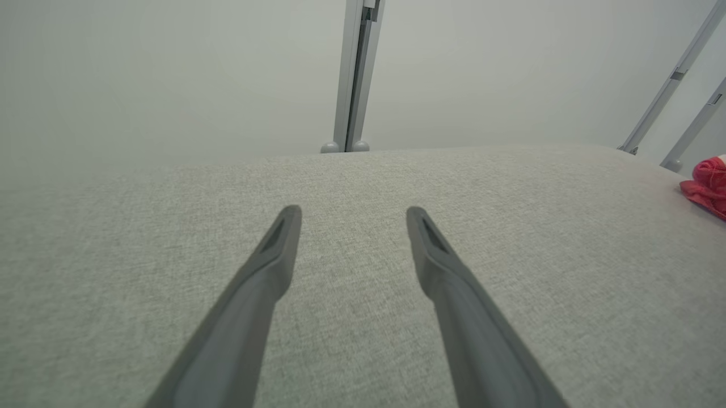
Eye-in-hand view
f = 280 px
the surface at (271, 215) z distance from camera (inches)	7.1
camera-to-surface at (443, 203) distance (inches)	8.6
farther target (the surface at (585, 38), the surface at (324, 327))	surface at (585, 38)
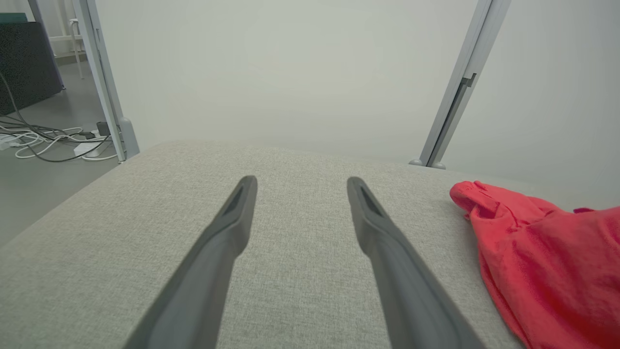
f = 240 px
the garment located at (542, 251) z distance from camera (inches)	7.5
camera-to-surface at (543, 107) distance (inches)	23.8
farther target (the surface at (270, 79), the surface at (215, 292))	surface at (270, 79)
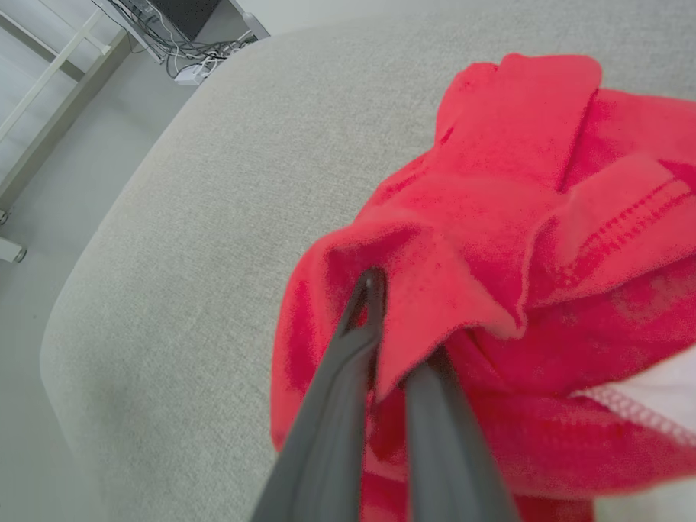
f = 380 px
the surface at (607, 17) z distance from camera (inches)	8.0
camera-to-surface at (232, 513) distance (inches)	7.7
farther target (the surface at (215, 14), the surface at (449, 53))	surface at (215, 14)
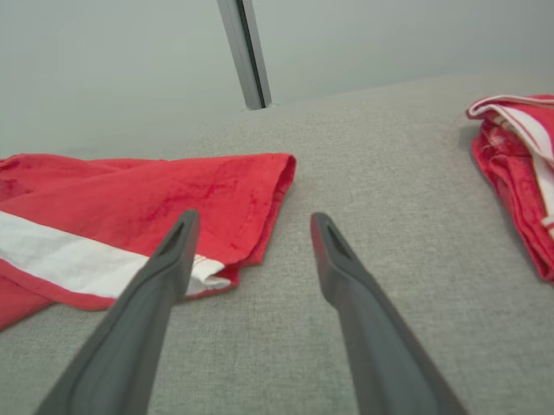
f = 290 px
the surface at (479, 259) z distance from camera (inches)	6.6
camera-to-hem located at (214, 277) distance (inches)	6.7
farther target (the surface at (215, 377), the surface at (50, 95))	surface at (50, 95)
